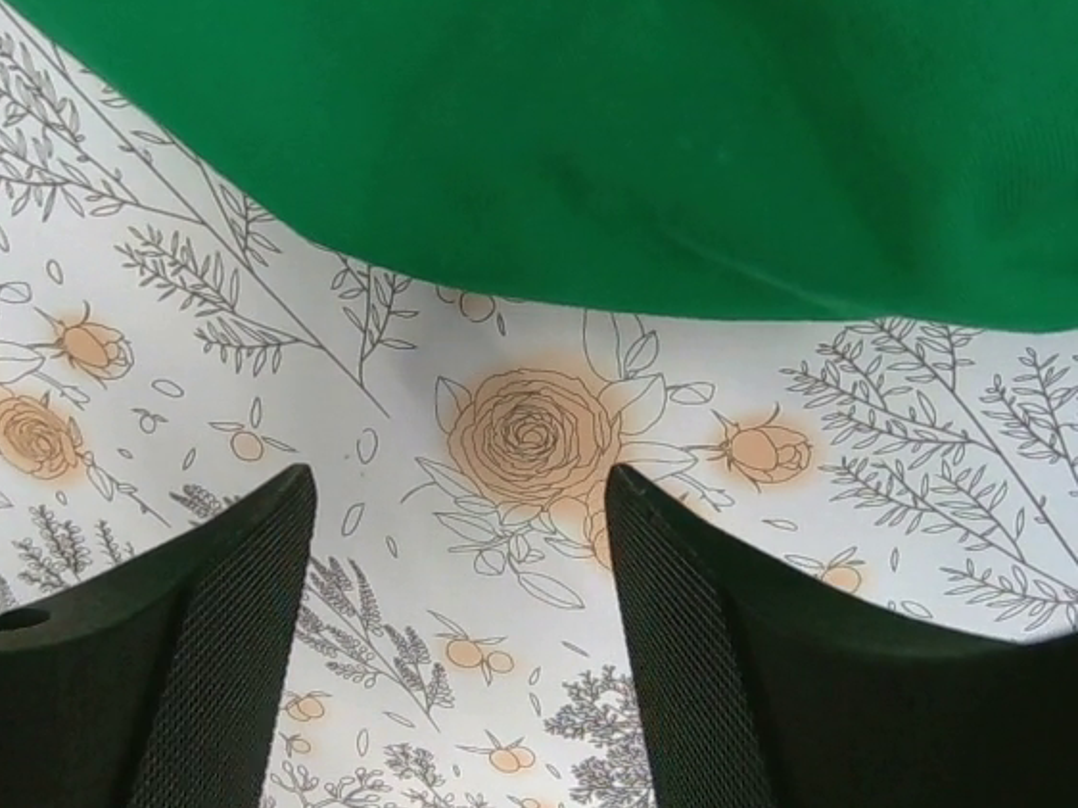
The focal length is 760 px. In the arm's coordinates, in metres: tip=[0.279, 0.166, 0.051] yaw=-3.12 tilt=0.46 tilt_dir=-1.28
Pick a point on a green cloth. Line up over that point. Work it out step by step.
Green cloth: at (756, 116)
Going straight down, the gripper lands at: (481, 393)
Offset right in the image ≈ 0.053 m
Offset up in the image ≈ 0.066 m
Image right, in the arm's axes = (cos(yaw), sin(yaw)) = (cos(-3.12), sin(-3.12)) = (-1.000, -0.022)
Image up, in the arm's axes = (-sin(yaw), cos(yaw)) = (0.022, -1.000)
Move = offset right × image right + offset up × image up = 0.053 × (-1.000, -0.022) + 0.066 × (0.022, -1.000) = (-0.052, -0.067) m
Goal = tip + move = (0.279, 0.166) + (-0.052, -0.067) = (0.227, 0.099) m
Length of the move = √((-0.052)² + (-0.067)²) = 0.085 m
Lined up already (within 0.02 m)? 0.085 ≥ 0.02, so no
